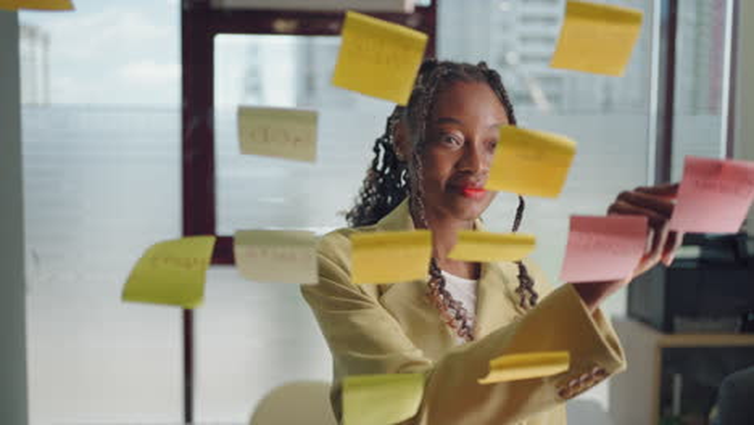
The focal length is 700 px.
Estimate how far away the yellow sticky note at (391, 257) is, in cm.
66.8
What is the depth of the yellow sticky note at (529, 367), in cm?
70.6
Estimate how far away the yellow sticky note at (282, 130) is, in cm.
65.4
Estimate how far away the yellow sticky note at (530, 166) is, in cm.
66.7
